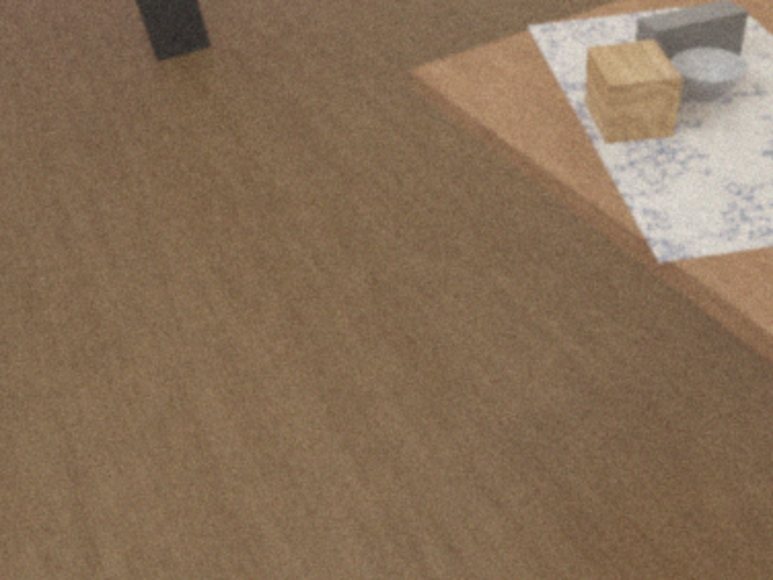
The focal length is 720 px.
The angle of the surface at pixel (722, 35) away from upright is 0 degrees.
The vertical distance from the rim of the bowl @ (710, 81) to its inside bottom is 3.4cm.
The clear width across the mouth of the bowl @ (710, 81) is 8.0cm.
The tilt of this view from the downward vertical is 47 degrees.
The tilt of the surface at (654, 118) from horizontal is 90 degrees.
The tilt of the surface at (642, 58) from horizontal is 0 degrees.
